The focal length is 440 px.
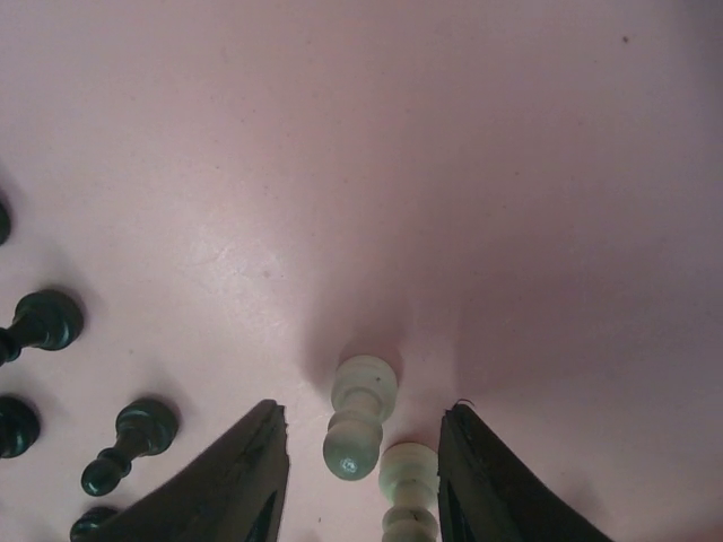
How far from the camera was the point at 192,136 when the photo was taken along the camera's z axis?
0.310 feet

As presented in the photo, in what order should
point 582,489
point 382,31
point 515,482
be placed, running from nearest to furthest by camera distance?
point 515,482 < point 382,31 < point 582,489

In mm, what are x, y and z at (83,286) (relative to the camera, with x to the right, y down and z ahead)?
(-70, 4, 109)

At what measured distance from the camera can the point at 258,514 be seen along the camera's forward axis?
0.262ft

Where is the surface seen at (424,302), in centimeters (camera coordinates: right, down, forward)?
(1.4, 0.7, 9.9)

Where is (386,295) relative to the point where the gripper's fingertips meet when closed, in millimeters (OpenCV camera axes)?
(4, -28, 4)

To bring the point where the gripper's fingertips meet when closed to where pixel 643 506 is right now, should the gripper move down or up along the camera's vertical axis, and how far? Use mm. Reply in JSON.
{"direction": "down", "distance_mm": 23}

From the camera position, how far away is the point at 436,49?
0.273 ft

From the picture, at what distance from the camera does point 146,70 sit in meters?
0.09

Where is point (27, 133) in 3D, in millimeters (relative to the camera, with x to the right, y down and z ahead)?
(-76, -31, 99)

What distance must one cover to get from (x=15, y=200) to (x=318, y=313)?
77 millimetres

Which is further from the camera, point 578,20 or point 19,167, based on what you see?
point 19,167

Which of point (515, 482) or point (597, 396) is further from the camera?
point (597, 396)

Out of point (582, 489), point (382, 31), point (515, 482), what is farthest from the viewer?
point (582, 489)

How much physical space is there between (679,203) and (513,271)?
0.110 feet

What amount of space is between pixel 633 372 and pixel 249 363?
8.9 cm

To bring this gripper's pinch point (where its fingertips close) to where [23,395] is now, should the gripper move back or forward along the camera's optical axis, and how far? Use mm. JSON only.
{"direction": "forward", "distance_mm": 27}

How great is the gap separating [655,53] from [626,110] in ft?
0.03

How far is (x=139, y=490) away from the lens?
127mm

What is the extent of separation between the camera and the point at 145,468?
12.4cm

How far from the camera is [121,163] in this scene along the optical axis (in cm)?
9.8

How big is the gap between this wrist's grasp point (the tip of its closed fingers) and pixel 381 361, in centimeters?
1.5

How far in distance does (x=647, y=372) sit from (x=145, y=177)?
119 millimetres

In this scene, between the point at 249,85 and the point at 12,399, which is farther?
the point at 12,399

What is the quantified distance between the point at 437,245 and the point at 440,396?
3.7cm

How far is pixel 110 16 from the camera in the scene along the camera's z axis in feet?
0.29

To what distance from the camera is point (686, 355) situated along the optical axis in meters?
0.09
